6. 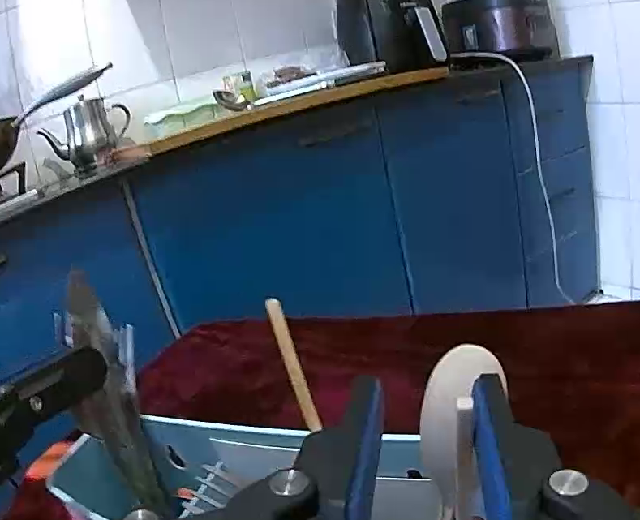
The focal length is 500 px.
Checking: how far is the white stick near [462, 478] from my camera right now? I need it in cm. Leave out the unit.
13.7
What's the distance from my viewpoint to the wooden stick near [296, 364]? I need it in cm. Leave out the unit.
17.7
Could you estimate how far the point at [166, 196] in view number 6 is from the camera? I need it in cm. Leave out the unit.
72.5
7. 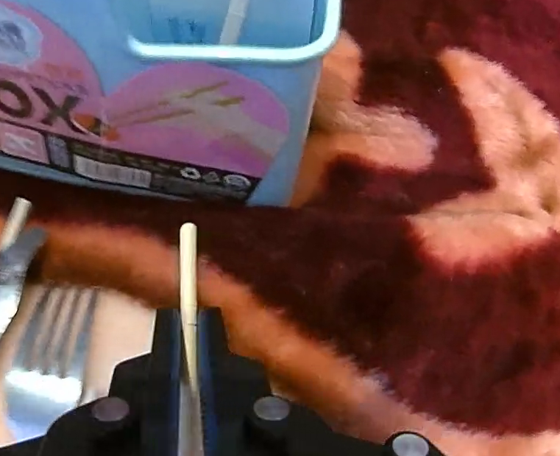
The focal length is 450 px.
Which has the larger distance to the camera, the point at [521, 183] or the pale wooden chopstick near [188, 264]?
point at [521, 183]
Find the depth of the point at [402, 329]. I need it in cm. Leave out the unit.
14.0
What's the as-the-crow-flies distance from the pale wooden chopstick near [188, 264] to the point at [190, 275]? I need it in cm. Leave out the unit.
0.3
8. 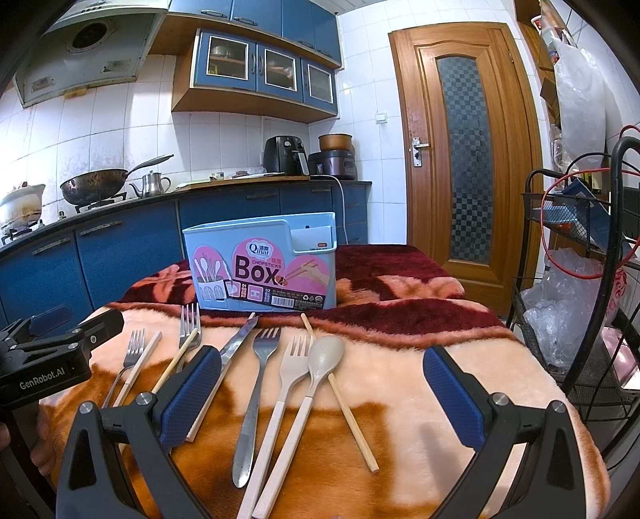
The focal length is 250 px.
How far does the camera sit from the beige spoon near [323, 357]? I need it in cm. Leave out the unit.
18.8
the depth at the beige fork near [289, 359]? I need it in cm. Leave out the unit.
19.5
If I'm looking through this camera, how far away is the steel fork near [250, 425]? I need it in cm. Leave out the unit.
12.9
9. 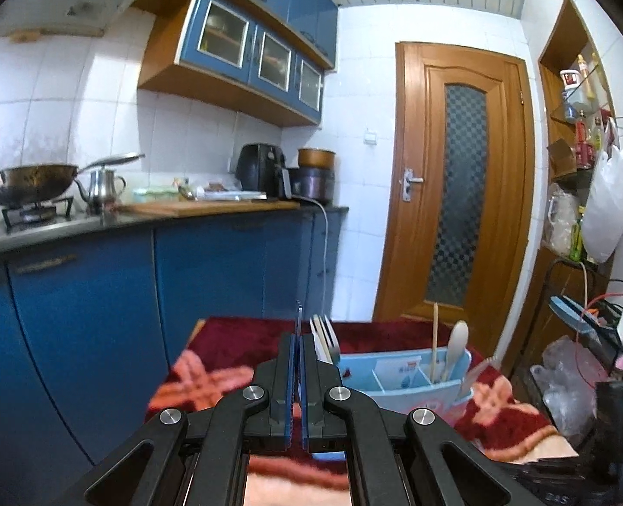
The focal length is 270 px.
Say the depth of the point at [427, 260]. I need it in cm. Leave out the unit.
140.0
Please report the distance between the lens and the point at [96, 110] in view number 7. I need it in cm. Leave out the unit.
11.2
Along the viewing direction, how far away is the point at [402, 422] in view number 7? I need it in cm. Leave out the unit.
12.9
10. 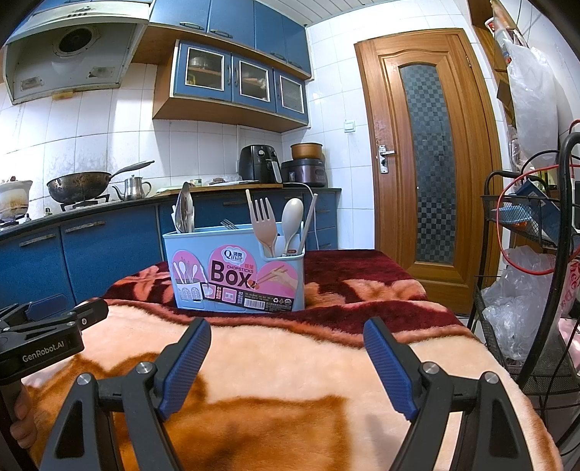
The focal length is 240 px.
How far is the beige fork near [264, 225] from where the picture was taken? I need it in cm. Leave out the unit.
26.1
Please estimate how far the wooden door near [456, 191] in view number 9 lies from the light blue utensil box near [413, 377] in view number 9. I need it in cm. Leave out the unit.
130.6
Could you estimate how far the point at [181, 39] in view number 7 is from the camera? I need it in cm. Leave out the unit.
15.5
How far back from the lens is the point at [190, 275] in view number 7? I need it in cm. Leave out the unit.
12.3
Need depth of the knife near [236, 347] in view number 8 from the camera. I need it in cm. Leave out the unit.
19.8
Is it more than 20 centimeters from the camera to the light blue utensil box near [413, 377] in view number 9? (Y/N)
Y.
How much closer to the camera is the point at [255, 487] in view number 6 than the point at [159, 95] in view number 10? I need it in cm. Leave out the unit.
93.2
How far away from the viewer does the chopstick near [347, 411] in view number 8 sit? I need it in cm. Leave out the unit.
13.7
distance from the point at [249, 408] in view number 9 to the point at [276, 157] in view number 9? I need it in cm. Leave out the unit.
127.9
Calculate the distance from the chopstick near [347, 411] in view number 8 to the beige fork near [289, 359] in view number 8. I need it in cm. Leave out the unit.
7.4
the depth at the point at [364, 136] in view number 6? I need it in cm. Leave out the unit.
88.7
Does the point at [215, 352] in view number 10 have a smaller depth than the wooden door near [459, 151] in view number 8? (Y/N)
Y.
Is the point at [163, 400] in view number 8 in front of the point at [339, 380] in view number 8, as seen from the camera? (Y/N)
Y.
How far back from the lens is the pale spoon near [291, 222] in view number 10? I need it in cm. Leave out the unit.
31.9
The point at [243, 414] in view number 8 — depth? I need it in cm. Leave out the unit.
14.1
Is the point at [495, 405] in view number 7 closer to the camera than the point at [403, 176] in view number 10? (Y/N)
Y.
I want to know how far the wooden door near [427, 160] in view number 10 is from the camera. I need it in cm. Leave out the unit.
117.5
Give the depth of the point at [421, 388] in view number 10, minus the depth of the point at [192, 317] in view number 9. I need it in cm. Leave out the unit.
-66.7
